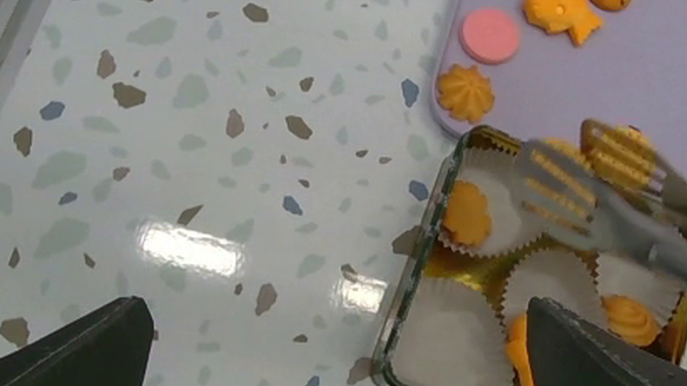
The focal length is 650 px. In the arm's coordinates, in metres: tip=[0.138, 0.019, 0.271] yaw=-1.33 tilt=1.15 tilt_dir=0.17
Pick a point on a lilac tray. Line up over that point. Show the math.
Lilac tray: pixel (649, 71)
Spot straight below the gripper: (284, 371)
Offset right in the picture ≈ 0.271 m
Offset up in the picture ≈ 0.229 m
Picture right, in the arm's axes = (cos(yaw), sin(yaw)) = (cos(-1.33), sin(-1.33)) = (0.238, -0.971)
Picture up, in the arm's axes = (-sin(yaw), cos(yaw)) = (0.971, 0.238)
Move = offset right * picture right + offset up * picture up = 0.271 * (0.238, -0.971) + 0.229 * (0.971, 0.238) = (0.287, -0.209) m
Target = tip + move = (0.138, 0.019) + (0.287, -0.209) = (0.425, -0.190) m
Distance to move = sqrt(0.287^2 + (-0.209)^2) = 0.355 m
Lined up to begin with (within 0.02 m)? 0.355 >= 0.02, so no
